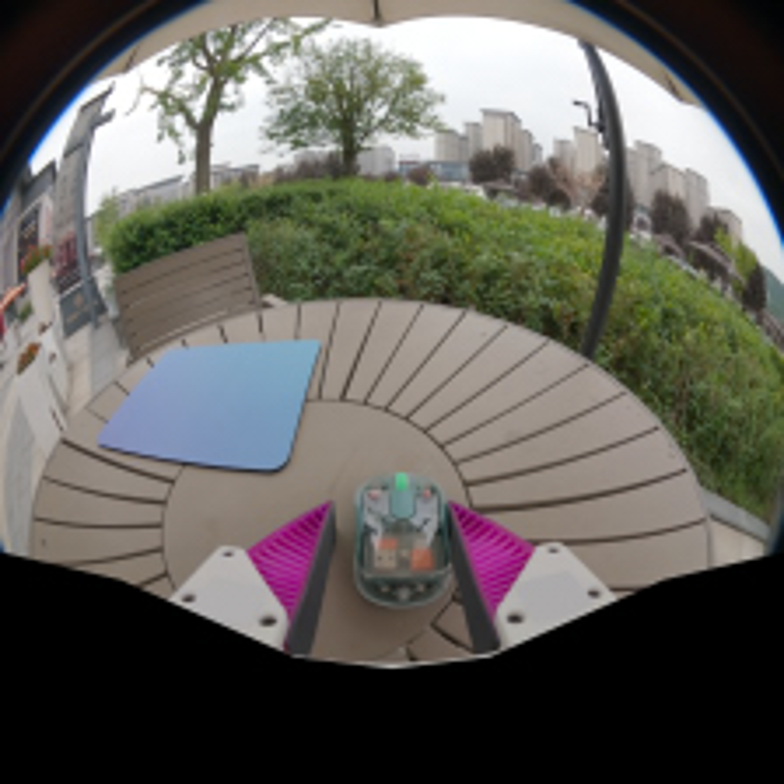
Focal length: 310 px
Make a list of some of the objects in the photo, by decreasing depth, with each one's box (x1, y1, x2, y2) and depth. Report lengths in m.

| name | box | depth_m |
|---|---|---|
| brown wooden chair | [116, 234, 262, 364] | 0.693 |
| blue mouse pad | [98, 340, 318, 472] | 0.283 |

